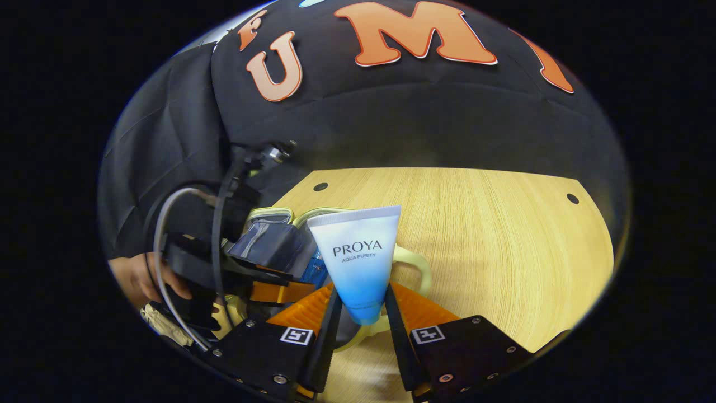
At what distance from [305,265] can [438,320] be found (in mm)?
287

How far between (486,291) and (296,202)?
572mm

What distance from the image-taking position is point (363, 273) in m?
0.105

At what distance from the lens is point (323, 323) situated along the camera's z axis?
0.082 m

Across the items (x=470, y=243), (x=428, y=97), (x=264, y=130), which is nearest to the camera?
(x=470, y=243)

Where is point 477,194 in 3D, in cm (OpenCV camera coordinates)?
(30.1, -3.6, 39.2)

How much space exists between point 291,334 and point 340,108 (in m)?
0.545

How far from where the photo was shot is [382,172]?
0.596 meters

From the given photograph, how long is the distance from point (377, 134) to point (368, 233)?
0.464m

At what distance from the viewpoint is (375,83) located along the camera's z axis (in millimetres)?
354

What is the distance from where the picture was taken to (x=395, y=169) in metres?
0.591

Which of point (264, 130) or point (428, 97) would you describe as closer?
point (428, 97)

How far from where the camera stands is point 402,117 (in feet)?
1.354

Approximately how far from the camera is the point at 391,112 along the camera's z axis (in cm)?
41.2

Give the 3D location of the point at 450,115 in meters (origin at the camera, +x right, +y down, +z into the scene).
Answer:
(0.225, -0.262, 0.357)

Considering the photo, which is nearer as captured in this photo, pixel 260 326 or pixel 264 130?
pixel 260 326

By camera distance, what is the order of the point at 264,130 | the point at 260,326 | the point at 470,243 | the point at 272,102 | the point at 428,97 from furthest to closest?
the point at 264,130
the point at 272,102
the point at 428,97
the point at 470,243
the point at 260,326

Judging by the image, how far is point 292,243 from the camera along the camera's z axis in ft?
1.069

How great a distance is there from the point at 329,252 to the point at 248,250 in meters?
0.372

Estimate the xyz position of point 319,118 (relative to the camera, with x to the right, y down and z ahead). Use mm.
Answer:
(-127, -310, 485)

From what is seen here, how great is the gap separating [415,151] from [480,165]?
20.9 cm

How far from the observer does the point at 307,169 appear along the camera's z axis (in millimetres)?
691

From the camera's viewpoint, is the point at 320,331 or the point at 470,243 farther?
the point at 470,243
